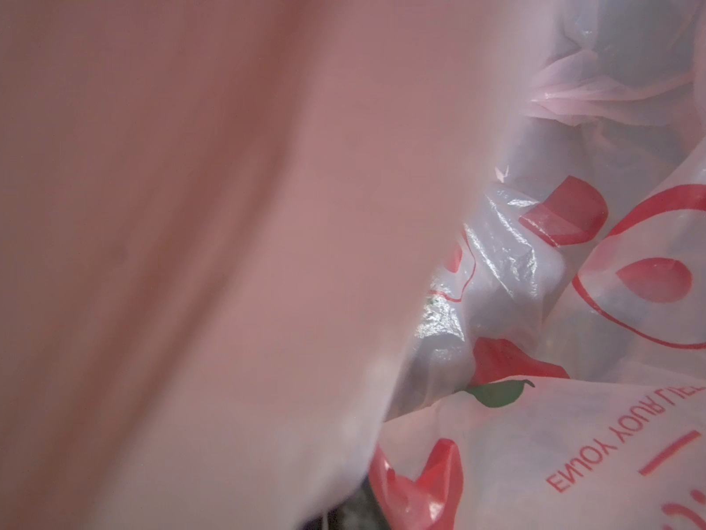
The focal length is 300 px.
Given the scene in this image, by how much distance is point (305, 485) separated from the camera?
0.096m

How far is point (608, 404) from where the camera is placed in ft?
0.420

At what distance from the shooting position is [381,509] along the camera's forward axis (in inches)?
2.68

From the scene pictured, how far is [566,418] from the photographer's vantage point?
129 mm

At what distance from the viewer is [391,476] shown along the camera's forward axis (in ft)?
0.380

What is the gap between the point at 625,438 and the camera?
118 mm

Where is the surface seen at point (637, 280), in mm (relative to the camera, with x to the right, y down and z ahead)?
(138, 7, 159)

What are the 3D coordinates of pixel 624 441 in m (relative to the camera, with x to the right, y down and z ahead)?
(0.096, 0.059, 0.118)

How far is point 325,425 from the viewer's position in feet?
0.381

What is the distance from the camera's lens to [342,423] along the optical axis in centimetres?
12.2
